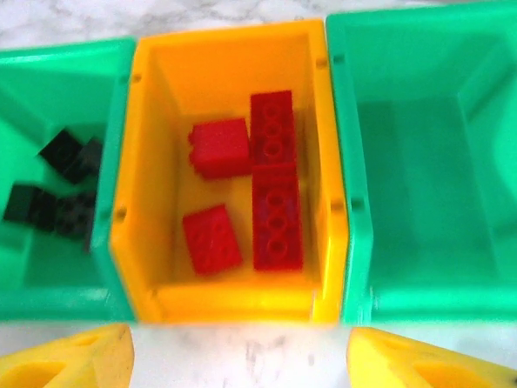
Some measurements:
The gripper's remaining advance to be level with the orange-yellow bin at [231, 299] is 0.088 meters.
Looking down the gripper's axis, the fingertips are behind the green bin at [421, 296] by 0.079 meters.
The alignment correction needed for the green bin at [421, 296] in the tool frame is 0.098 meters to the right and 0.047 meters down.
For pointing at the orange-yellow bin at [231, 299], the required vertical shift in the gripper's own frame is down.
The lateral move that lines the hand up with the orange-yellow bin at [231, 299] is 0.006 meters to the left.
